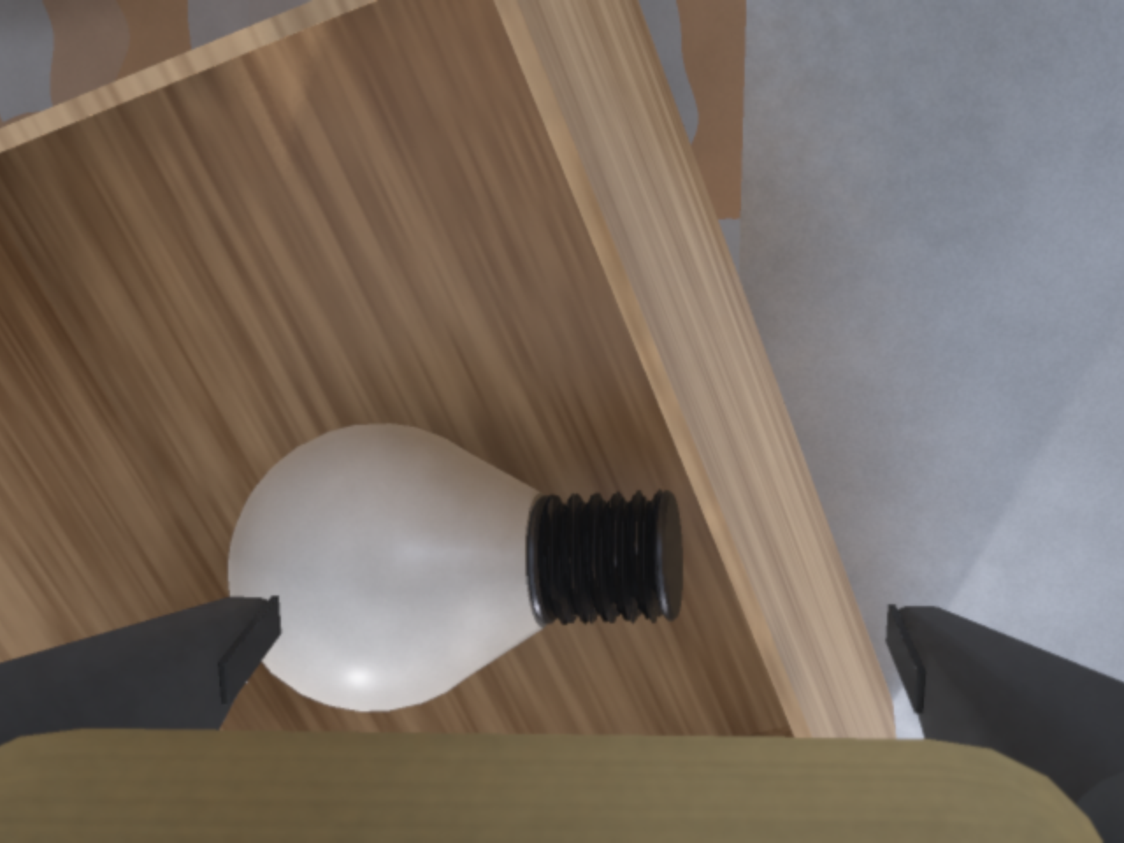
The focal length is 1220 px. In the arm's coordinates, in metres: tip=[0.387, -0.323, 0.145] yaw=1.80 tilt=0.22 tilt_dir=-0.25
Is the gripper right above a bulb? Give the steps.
Bulb: at (434, 562)
Where the gripper would land: (662, 349)
Error right in the image ≈ -0.035 m
Error up in the image ≈ -0.024 m
Image right, in the arm's axes = (cos(yaw), sin(yaw)) = (cos(1.80), sin(1.80)) = (-0.227, 0.974)
Image up, in the arm's axes = (-sin(yaw), cos(yaw)) = (-0.974, -0.227)
Move = error right * image right + error up * image up = -0.035 * (-0.227, 0.974) + (-0.024) * (-0.974, -0.227) = (0.031, -0.029) m
New position = tip + move = (0.387, -0.323) + (0.031, -0.029) = (0.418, -0.352) m
Distance to move = sqrt(0.031^2 + (-0.029)^2) = 0.042 m
Lined up (within 0.02 m)? 0.042 >= 0.02, so no
